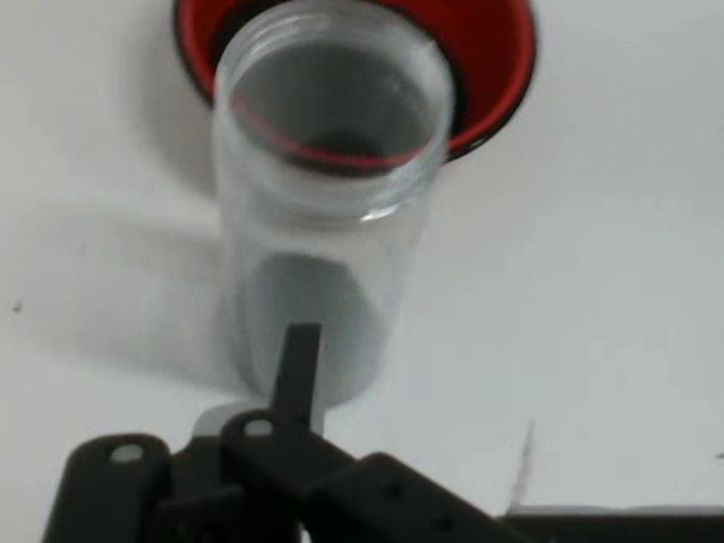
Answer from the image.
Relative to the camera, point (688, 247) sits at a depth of 45.3 centimeters.
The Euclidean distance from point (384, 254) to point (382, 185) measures 3.7 centimeters.
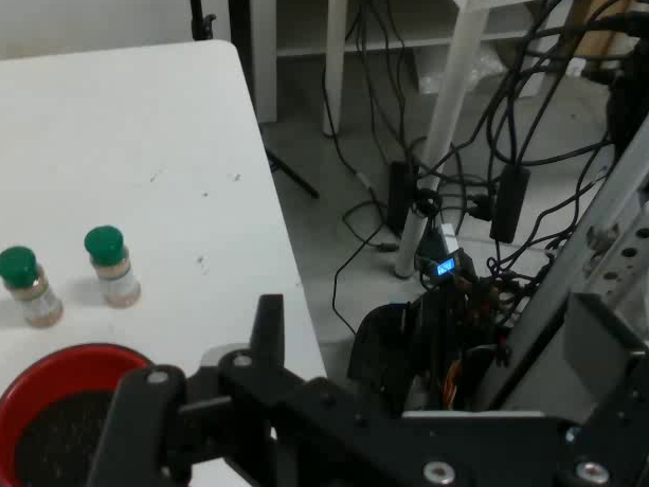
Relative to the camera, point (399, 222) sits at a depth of 145.1 centimeters.
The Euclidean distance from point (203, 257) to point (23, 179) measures 24.9 centimeters.
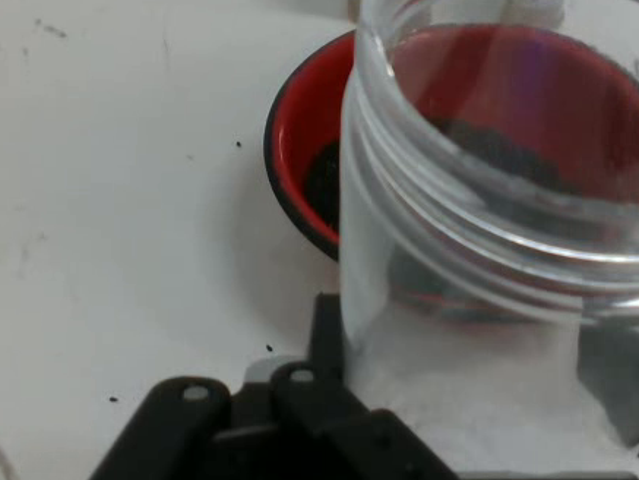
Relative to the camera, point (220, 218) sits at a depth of 38.9 centimeters.
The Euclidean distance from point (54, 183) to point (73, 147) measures 2.4 centimeters.
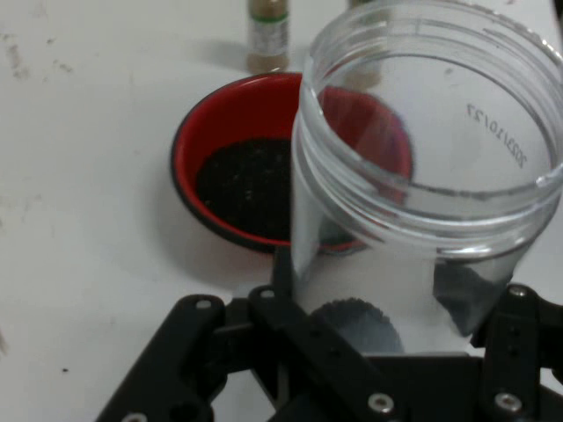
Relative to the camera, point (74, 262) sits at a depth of 35.0 centimeters.
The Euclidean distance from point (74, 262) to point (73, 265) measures 0.2 centimeters.
